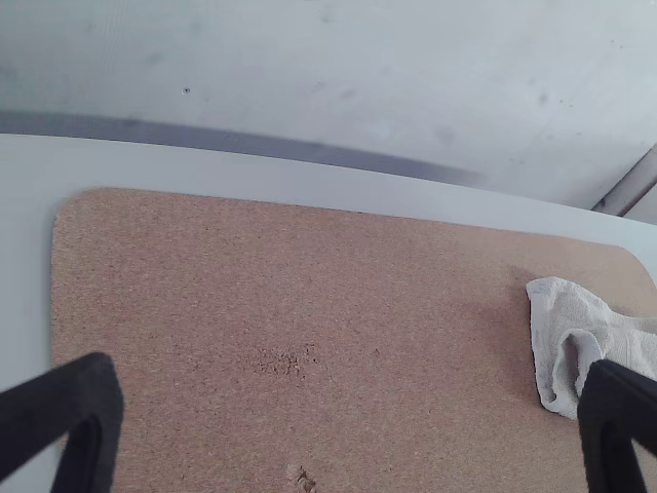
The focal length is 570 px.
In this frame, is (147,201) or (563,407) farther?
(563,407)

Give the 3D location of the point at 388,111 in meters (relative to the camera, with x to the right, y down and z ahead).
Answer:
(0.049, -0.205, 0.781)

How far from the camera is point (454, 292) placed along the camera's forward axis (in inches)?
16.27

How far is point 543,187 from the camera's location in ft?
3.50

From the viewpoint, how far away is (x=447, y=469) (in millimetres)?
310

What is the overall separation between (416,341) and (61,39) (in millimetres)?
494

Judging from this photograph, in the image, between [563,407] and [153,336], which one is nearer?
[153,336]

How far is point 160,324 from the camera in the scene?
0.918 feet

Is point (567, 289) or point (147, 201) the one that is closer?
point (147, 201)

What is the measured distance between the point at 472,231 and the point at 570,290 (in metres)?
0.10

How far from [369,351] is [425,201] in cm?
17.5

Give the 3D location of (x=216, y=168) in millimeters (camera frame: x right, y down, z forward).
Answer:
(-94, -60, 375)

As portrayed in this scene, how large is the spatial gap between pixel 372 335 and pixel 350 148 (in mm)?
517

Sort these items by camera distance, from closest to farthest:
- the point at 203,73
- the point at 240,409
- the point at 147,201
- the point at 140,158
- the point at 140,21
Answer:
the point at 240,409, the point at 147,201, the point at 140,158, the point at 140,21, the point at 203,73

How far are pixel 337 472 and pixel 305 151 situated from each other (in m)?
0.59

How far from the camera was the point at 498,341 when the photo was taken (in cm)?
40.5

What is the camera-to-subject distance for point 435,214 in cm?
46.5

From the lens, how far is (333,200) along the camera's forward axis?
1.350ft

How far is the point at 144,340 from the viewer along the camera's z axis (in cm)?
26.9

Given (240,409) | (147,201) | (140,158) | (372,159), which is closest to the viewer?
(240,409)

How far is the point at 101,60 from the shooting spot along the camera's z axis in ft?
1.81

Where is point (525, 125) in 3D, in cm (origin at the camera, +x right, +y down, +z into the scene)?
(28.7, -21.9, 89.1)

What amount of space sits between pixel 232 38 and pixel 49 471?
528 mm
